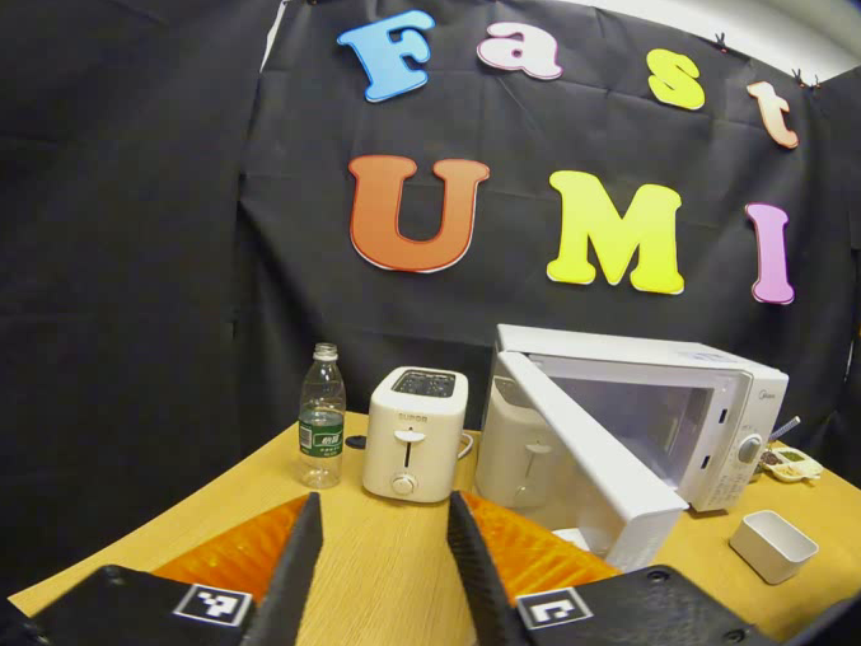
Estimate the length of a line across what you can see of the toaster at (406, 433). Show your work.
Real span ≈ 11.2 cm
Edges: (370, 428), (463, 442)
Span in pixels = √((463 - 370)² + (442 - 428)²) = 94 px
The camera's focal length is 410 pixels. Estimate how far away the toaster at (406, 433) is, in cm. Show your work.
Depth = focal length · real span / span in pixels = 410 · 11.2 / 94 = 48.9 cm
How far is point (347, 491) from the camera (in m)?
0.480
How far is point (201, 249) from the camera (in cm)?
74.1
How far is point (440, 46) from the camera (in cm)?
79.1
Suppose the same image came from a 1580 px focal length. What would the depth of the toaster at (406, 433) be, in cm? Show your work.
Depth = focal length · real span / span in pixels = 1580 · 11.2 / 94 = 188.3 cm
